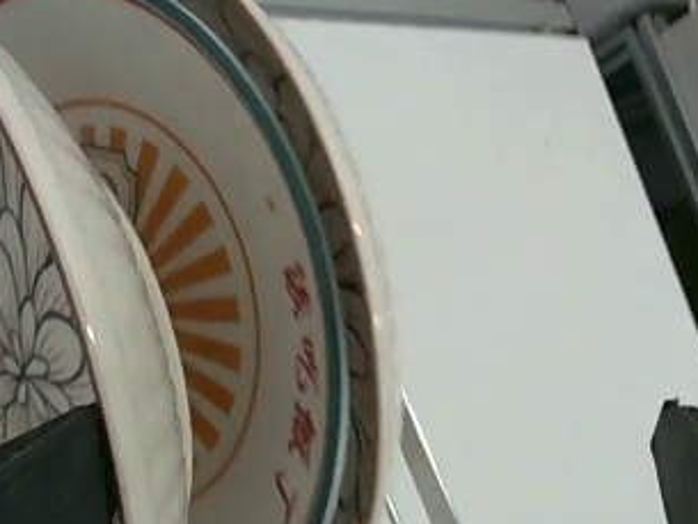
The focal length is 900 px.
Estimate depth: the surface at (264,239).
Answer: About 22.0 centimetres.
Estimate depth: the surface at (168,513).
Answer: About 15.0 centimetres.
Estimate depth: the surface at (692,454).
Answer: About 12.2 centimetres.
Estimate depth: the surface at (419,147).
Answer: About 52.3 centimetres.
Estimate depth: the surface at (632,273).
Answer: About 59.4 centimetres.
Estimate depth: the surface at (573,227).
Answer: About 57.6 centimetres.
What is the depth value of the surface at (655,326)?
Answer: About 58.8 centimetres.
